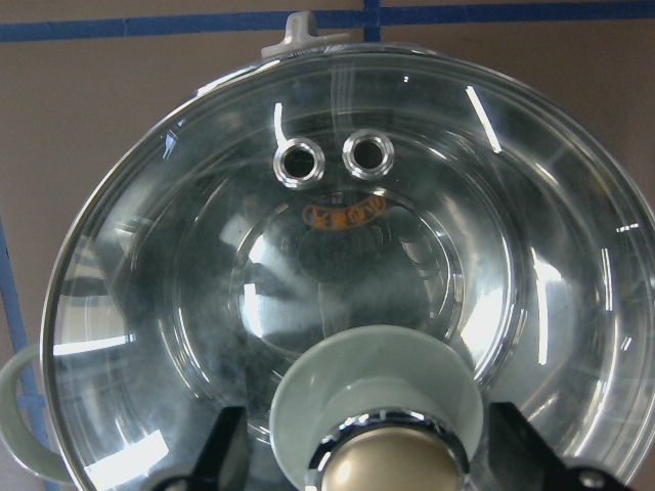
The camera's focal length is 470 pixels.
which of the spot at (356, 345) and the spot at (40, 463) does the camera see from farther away The spot at (40, 463)
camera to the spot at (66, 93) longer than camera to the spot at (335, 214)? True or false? True
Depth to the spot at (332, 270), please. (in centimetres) 23.5 cm
